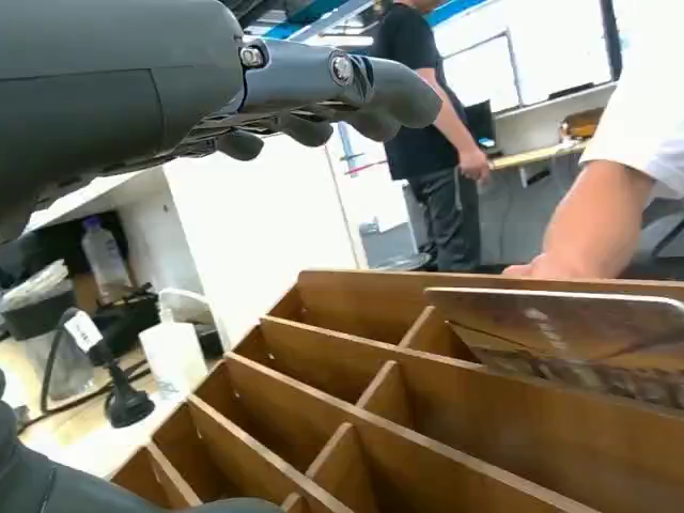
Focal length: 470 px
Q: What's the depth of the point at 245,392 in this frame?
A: Somewhere near 7.9 in.
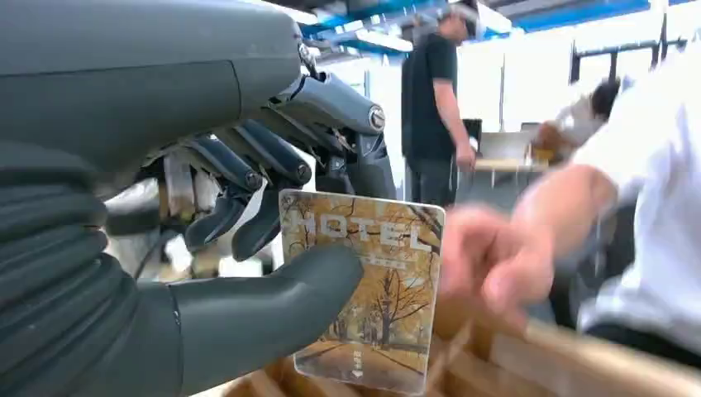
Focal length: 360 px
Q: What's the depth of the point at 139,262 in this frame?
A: Somewhere near 22.8 in.
